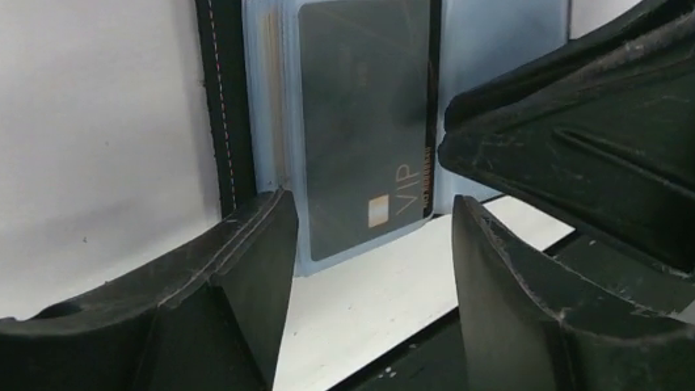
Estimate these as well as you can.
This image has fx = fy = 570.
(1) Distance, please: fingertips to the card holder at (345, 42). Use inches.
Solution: 2.0 in from the fingertips.
